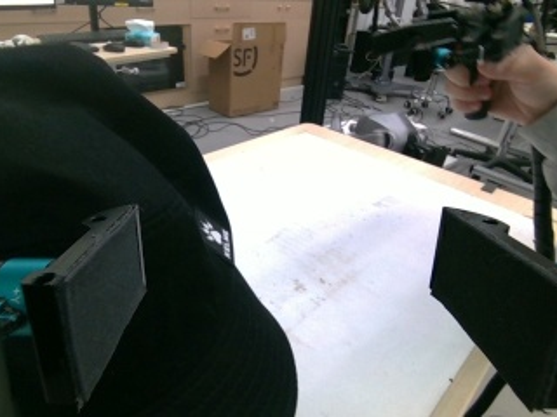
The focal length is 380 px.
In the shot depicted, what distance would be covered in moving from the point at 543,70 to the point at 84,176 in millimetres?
411

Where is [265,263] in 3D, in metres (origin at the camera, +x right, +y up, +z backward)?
(-0.018, -0.070, -0.482)

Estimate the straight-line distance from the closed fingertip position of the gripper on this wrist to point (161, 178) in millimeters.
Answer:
73

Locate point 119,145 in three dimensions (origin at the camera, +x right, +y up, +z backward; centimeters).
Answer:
(-6.8, 2.7, -15.6)

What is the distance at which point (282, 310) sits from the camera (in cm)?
41.7

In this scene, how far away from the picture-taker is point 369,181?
713 mm

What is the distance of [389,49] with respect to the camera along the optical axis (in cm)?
40.9

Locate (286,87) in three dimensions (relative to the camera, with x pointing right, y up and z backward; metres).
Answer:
(0.066, 1.149, -3.603)

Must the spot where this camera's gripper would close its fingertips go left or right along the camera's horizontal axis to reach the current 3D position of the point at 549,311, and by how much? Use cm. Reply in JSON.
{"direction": "right", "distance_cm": 4.6}

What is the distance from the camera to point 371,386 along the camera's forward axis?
0.349 meters

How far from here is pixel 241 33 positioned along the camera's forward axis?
266.2 centimetres

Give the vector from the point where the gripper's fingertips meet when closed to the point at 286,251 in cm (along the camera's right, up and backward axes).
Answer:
(0.8, -5.0, -39.6)

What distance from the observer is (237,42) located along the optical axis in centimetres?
267.0

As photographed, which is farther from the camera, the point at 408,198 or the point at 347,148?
the point at 347,148

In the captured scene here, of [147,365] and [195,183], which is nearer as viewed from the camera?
[147,365]

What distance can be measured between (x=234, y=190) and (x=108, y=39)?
158.8 centimetres

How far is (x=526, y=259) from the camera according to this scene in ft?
0.248

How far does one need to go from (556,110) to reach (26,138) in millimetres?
443

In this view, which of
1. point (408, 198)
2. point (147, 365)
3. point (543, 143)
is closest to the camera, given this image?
point (147, 365)

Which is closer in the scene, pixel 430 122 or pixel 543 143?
pixel 543 143

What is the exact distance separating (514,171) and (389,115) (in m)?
0.772

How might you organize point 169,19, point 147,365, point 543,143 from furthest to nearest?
point 169,19 > point 543,143 > point 147,365

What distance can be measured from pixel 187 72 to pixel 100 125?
9.884 ft

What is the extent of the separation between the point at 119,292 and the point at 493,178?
2448 mm

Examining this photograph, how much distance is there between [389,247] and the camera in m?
0.538

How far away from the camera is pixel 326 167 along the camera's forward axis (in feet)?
2.448

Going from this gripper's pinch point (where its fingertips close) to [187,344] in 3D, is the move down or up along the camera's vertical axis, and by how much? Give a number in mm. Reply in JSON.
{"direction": "down", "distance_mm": 56}
